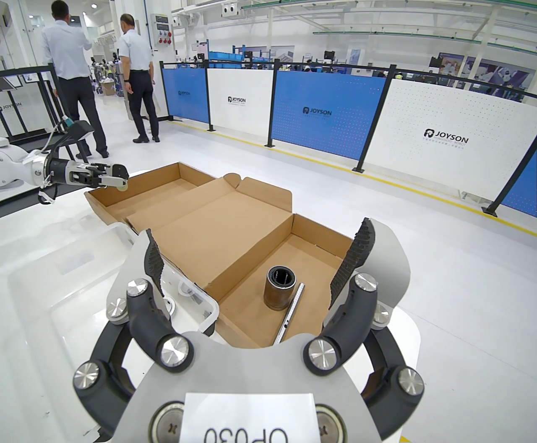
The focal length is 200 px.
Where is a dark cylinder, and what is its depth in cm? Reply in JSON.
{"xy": [278, 286], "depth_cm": 33.9}
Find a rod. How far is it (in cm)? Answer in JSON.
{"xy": [291, 309], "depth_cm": 36.8}
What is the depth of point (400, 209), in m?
1.90
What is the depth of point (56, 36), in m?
1.74
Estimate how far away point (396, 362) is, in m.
0.07
